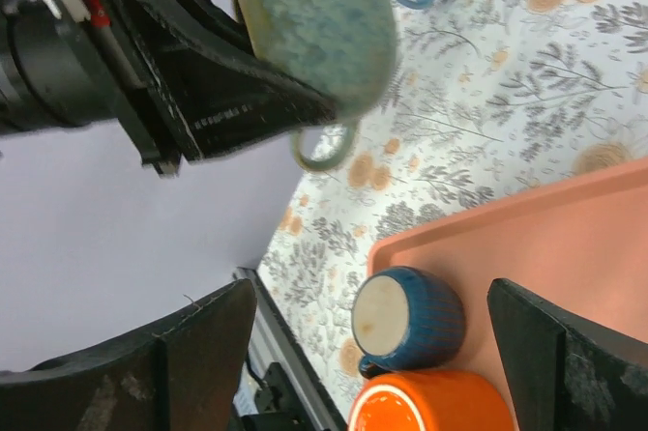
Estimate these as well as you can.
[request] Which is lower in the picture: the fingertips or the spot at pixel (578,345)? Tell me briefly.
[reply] The spot at pixel (578,345) is lower in the picture.
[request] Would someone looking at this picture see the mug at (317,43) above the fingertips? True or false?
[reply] True.
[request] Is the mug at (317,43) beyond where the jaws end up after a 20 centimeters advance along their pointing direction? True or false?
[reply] False.
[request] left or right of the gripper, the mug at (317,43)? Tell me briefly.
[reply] It's left for the mug at (317,43).
